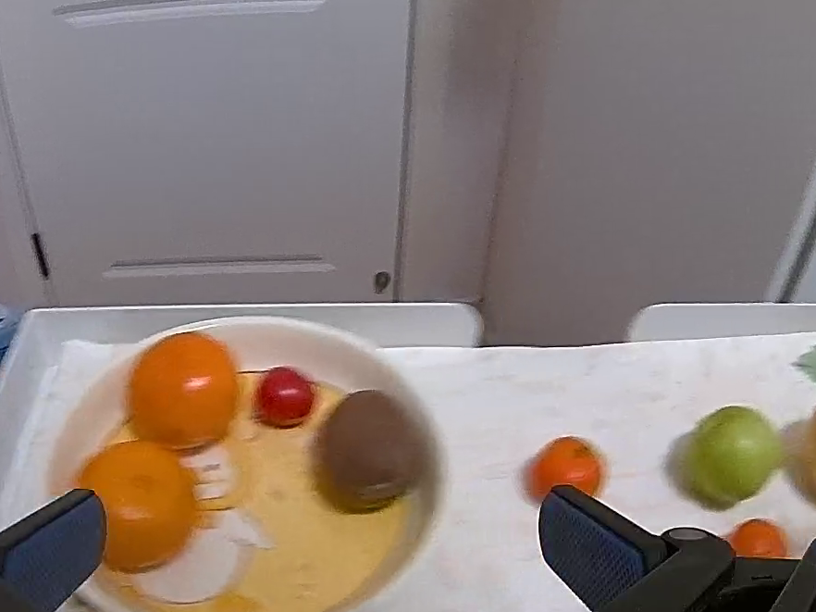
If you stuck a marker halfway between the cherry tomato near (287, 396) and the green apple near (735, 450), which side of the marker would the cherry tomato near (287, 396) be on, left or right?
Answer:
left
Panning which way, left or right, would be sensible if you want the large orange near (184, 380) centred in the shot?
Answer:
left
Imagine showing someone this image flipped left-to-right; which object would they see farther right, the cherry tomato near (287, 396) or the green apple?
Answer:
the cherry tomato
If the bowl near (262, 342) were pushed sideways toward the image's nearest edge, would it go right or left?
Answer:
left
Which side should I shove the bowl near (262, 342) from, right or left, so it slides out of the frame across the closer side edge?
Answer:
right
